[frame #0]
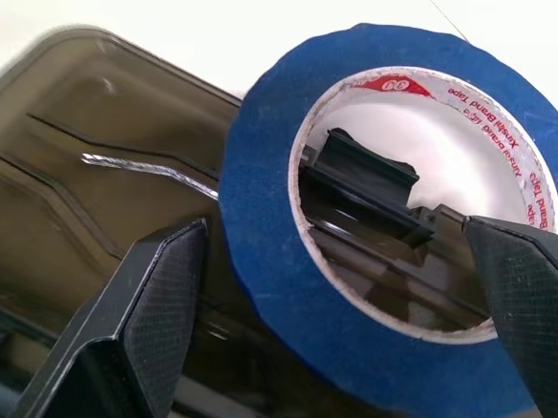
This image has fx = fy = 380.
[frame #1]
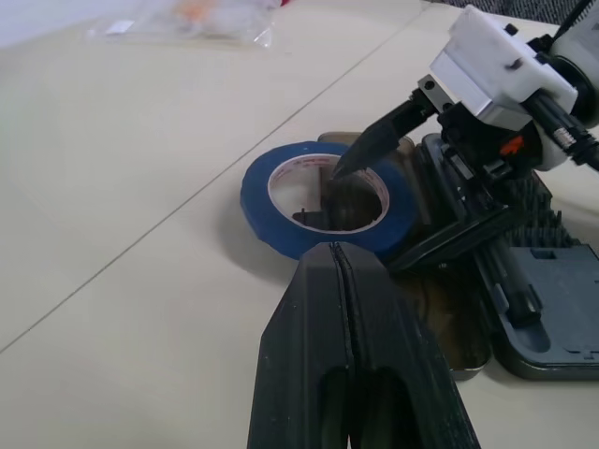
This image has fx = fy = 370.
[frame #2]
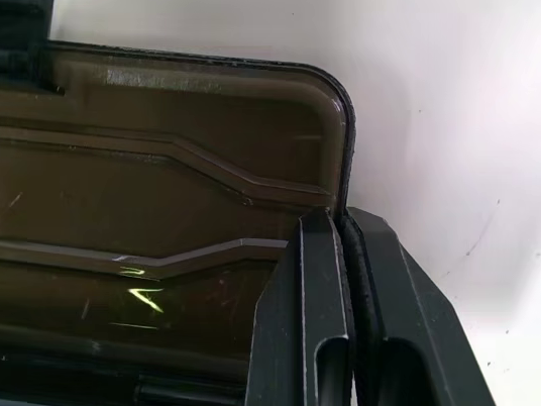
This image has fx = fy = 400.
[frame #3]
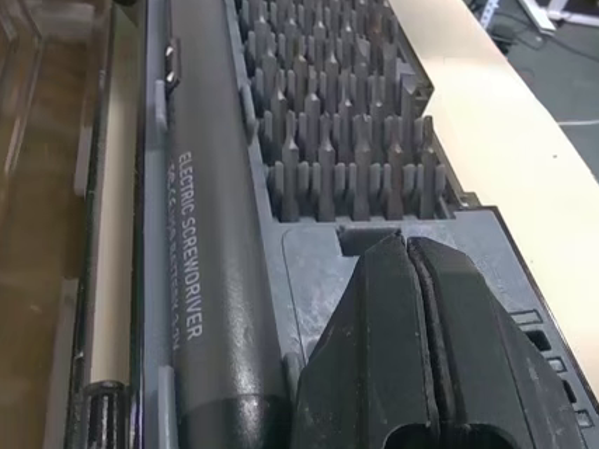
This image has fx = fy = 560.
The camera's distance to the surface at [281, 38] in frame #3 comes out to 6.4 inches.
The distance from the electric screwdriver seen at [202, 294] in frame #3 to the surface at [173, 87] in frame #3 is 2.3 inches.
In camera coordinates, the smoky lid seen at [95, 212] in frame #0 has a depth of 3.9 inches.
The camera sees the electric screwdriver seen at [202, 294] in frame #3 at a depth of 3.8 inches.
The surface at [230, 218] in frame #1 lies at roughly 10.0 inches from the camera.
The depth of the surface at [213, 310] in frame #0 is 3.9 inches.
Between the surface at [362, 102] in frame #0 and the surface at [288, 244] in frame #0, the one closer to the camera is the surface at [288, 244] in frame #0.
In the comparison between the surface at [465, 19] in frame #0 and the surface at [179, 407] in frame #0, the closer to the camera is the surface at [179, 407] in frame #0.
